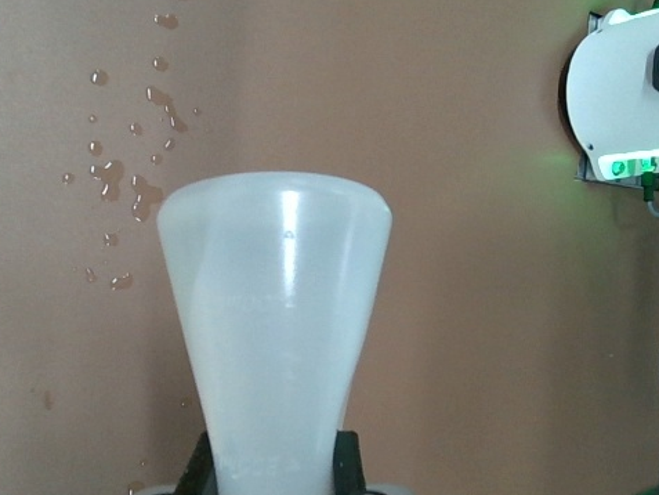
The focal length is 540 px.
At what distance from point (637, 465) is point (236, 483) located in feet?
2.427

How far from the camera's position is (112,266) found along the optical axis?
1.209ft

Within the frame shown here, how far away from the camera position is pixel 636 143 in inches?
21.60

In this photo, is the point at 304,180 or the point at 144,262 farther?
the point at 144,262

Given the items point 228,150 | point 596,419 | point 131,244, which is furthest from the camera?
point 596,419

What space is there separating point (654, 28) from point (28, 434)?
647 mm

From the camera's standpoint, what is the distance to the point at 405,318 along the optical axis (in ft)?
1.625

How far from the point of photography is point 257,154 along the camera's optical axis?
417mm

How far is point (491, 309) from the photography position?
0.550 metres

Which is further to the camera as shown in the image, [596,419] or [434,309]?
[596,419]

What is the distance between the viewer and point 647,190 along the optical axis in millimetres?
627

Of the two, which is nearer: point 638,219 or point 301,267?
point 301,267

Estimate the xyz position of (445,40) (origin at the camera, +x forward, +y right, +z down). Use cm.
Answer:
(50.7, 10.8, -19.3)

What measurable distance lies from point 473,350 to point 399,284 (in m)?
0.117

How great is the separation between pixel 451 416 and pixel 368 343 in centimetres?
13.1

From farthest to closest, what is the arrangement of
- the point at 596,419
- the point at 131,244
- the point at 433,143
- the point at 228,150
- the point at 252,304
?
1. the point at 596,419
2. the point at 433,143
3. the point at 228,150
4. the point at 131,244
5. the point at 252,304

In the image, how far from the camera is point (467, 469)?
543mm

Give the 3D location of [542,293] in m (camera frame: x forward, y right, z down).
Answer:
(0.588, 0.232, 0.051)

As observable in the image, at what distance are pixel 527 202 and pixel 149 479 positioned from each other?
44.6 centimetres

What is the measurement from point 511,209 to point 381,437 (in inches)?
10.46

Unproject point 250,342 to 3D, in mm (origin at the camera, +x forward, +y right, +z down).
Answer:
(129, -19, 23)

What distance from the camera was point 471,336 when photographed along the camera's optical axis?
53.8 cm

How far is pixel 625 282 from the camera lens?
26.12 inches
